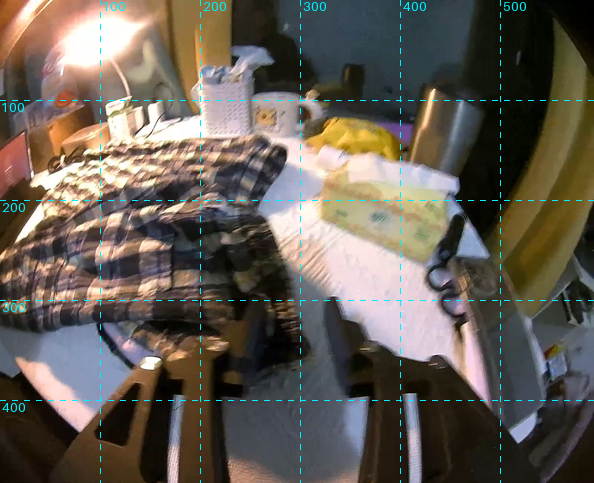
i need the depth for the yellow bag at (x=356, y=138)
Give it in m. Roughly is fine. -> 0.30 metres
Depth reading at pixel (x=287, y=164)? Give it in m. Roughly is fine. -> 0.33 metres
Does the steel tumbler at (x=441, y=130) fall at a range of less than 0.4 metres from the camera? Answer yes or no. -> yes
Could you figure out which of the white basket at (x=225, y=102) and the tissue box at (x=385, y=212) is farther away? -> the white basket
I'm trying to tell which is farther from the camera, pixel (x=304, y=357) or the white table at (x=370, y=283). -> the white table at (x=370, y=283)
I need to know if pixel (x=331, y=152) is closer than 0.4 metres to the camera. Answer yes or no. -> yes
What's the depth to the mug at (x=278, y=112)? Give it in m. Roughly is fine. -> 0.38 metres
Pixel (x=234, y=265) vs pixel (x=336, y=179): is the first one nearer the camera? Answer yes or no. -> yes
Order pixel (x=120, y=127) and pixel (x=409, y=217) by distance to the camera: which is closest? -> pixel (x=409, y=217)
